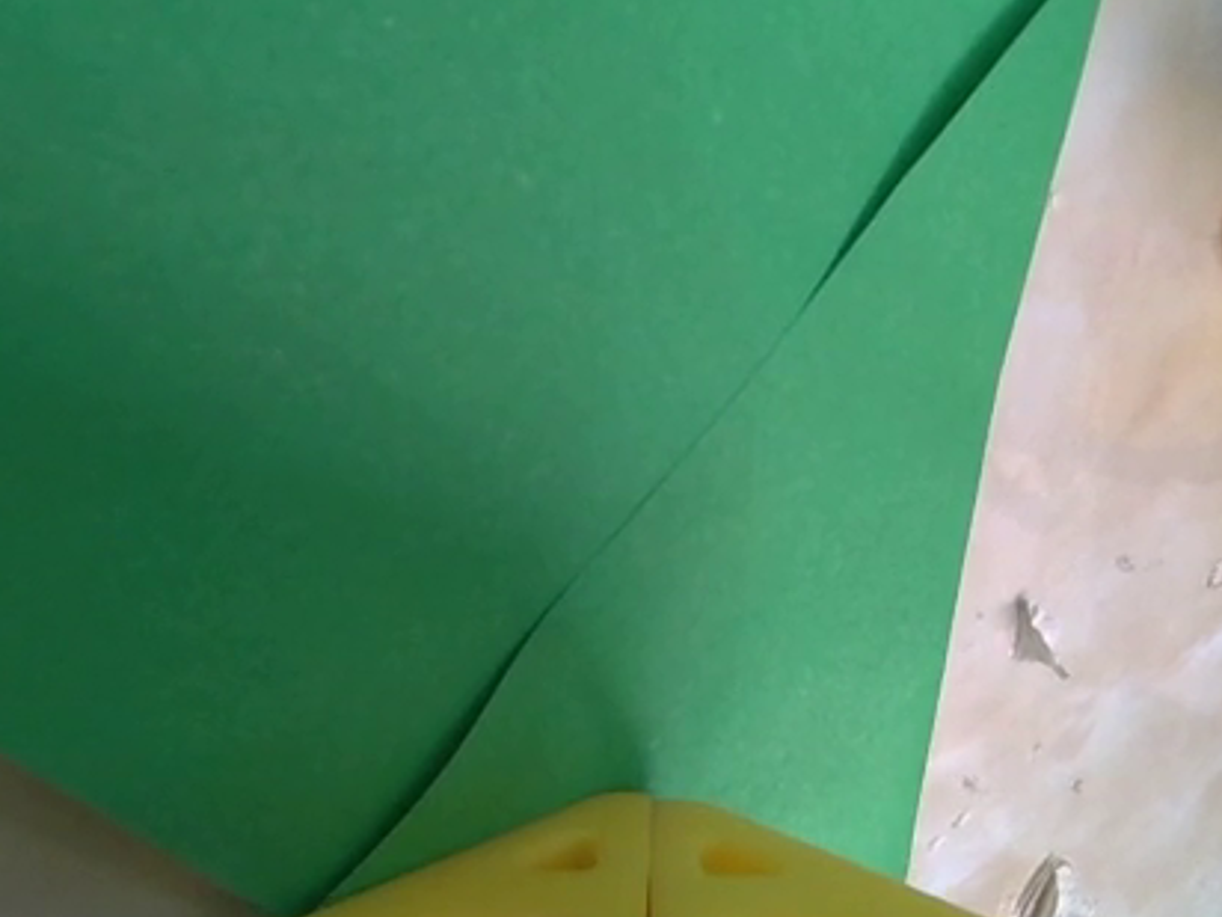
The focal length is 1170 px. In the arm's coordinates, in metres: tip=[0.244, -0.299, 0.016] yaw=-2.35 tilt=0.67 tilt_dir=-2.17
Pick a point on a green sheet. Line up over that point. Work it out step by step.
Green sheet: at (289, 140)
Going straight down, the gripper lands at: (631, 840)
Gap right in the image ≈ -0.023 m
Gap up in the image ≈ 0.057 m
Image right, in the arm's axes = (cos(yaw), sin(yaw)) = (cos(-2.35), sin(-2.35)) = (-0.703, -0.711)
Image up, in the arm's axes = (-sin(yaw), cos(yaw)) = (0.711, -0.703)
Move = gap right × image right + gap up × image up = -0.023 × (-0.703, -0.711) + 0.057 × (0.711, -0.703) = (0.057, -0.024) m
Target = tip + move = (0.244, -0.299) + (0.057, -0.024) = (0.301, -0.323) m
Distance to move = √(0.057² + (-0.024)²) = 0.062 m
Lined up before moving (within 0.02 m)? 0.062 ≥ 0.02, so no
